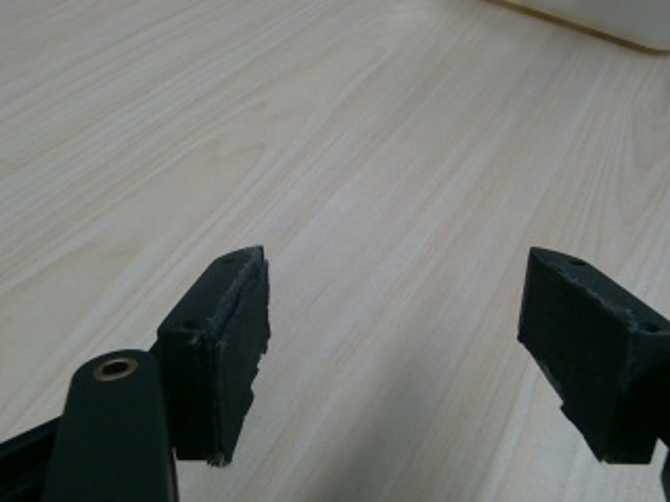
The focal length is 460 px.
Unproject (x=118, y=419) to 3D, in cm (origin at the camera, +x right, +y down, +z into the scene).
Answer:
(-2.8, 2.2, 5.9)

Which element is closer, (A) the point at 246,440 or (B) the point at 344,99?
(A) the point at 246,440

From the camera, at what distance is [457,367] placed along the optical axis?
0.531 feet

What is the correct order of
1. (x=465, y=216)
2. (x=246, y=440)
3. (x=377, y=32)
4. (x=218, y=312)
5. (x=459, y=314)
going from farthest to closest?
(x=377, y=32) > (x=465, y=216) > (x=459, y=314) > (x=246, y=440) > (x=218, y=312)

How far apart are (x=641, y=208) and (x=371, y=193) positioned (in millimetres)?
129

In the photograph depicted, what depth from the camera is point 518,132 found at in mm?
239

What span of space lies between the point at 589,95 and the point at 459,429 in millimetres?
217

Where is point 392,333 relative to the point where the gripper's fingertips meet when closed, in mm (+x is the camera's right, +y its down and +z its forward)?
(7, 23, 57)

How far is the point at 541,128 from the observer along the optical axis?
9.52 inches

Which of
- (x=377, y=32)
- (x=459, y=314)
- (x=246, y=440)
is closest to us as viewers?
(x=246, y=440)

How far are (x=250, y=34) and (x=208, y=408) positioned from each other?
277mm

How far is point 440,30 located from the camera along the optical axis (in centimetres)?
30.1

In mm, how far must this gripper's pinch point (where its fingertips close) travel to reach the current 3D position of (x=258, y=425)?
74

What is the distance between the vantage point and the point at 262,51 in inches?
11.10

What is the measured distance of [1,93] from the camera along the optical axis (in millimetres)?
253

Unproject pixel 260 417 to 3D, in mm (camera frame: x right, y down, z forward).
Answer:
(-24, 55, 152)

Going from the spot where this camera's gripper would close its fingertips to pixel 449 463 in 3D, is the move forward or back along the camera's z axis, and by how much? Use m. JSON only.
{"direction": "forward", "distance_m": 0.030}

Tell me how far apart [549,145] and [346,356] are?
0.523ft

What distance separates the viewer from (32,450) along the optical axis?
0.062m

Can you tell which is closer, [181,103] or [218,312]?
[218,312]

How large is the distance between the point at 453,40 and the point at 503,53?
33mm

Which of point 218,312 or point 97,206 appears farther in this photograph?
point 97,206

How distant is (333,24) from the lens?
0.993 ft

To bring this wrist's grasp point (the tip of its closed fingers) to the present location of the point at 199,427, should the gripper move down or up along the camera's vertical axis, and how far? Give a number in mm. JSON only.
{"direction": "down", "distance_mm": 20}

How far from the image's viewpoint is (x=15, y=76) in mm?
263

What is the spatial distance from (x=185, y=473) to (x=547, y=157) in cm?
21.2

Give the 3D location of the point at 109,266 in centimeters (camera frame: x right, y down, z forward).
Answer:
(-9.1, 0.6, 18.8)
